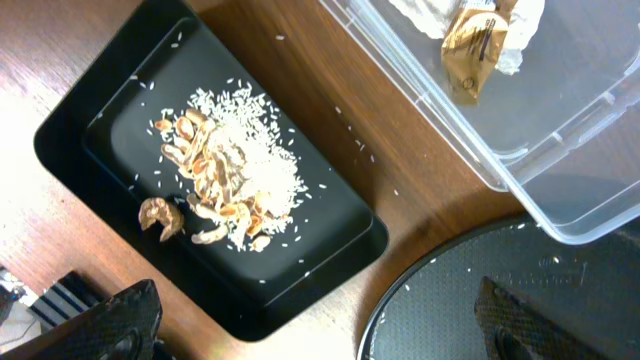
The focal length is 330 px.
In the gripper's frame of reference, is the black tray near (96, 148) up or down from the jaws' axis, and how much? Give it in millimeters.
down 35 millimeters
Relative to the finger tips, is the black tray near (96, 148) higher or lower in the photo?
higher
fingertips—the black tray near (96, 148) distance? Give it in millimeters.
about 307 millimeters
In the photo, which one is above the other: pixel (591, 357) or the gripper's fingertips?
the gripper's fingertips
